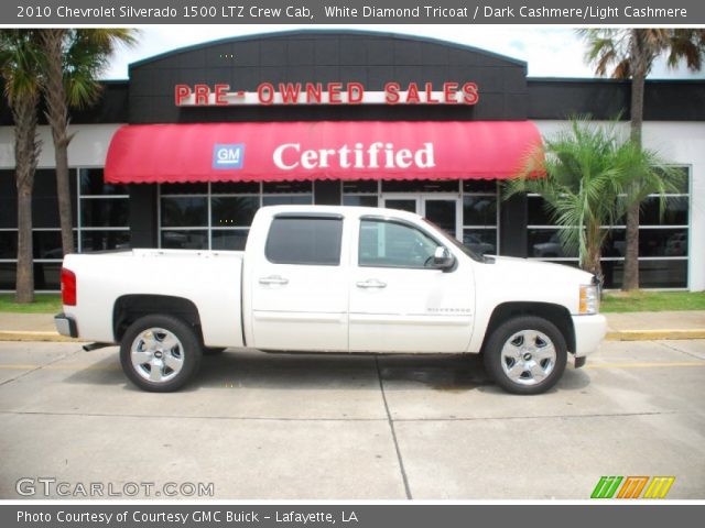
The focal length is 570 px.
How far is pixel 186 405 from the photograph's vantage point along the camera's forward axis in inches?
221

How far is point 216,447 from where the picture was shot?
4484mm

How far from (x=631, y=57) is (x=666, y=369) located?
8.83m

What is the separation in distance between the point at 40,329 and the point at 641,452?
28.9 ft

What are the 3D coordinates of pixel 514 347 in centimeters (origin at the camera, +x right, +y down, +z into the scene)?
(165, 85, 583)

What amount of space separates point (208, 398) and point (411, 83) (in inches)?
386

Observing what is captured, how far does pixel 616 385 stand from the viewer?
6273 mm

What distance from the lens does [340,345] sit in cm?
587

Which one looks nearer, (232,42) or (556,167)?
(556,167)

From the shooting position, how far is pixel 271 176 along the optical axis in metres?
12.2

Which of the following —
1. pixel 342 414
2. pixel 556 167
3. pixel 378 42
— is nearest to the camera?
pixel 342 414

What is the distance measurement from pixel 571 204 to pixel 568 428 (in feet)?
22.9

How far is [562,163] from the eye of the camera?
444 inches

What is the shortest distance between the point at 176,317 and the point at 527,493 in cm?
394

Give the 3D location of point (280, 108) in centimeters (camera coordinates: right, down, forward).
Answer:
(-169, -366, 1345)

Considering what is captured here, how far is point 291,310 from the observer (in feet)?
19.1

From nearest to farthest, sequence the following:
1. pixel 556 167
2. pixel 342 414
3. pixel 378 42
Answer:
1. pixel 342 414
2. pixel 556 167
3. pixel 378 42

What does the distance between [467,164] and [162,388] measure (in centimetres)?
842

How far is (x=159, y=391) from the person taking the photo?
19.6 ft

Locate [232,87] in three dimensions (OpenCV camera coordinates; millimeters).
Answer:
(-2816, -4165, 13492)

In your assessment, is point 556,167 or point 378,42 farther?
point 378,42

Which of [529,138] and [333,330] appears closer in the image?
[333,330]

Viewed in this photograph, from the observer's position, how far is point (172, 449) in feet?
14.5
